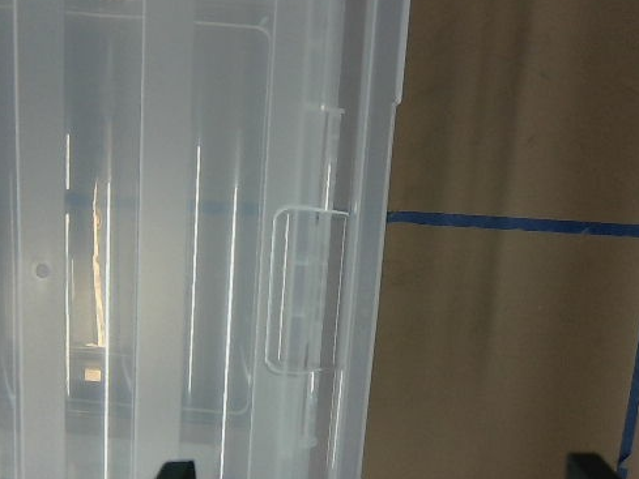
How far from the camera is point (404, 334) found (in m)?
0.497

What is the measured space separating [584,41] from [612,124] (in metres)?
0.067

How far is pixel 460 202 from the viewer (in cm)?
47.7

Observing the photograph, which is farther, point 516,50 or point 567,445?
point 567,445

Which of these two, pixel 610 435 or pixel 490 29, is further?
pixel 610 435

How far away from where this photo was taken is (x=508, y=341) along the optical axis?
0.496 m

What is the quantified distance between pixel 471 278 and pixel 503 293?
0.098ft

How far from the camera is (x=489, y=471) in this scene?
0.516m

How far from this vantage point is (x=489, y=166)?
1.547 ft

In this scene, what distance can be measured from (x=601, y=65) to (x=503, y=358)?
0.244m

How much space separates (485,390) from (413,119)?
0.767 feet

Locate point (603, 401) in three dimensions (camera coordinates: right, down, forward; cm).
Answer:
(24.0, 13.7, 50.2)

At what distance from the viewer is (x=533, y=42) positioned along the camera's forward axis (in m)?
0.455

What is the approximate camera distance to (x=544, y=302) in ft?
1.605

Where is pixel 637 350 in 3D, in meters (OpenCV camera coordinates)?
(0.265, 0.093, 0.494)

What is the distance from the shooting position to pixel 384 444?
514 mm

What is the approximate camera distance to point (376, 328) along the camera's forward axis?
1.628ft

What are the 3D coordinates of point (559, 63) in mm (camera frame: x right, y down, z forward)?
(183, -135, 457)

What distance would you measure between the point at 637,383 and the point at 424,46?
0.330m

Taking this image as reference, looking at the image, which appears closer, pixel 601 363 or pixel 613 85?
pixel 613 85

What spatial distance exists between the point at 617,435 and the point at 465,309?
17.5 centimetres
